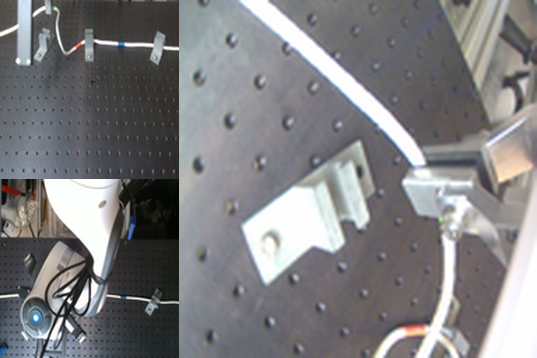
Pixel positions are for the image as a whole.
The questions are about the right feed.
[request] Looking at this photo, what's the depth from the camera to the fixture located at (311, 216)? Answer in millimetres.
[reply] It's 162 mm away.
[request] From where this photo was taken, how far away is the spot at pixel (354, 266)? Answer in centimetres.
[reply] Somewhere near 19.8 cm.
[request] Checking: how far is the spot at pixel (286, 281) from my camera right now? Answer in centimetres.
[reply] Depth: 16.8 cm.
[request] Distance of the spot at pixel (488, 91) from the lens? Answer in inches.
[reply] I'd estimate 23.0 in.
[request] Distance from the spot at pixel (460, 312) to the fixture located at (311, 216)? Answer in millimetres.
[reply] Estimated: 195 mm.
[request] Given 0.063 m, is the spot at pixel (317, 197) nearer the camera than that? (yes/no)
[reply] no
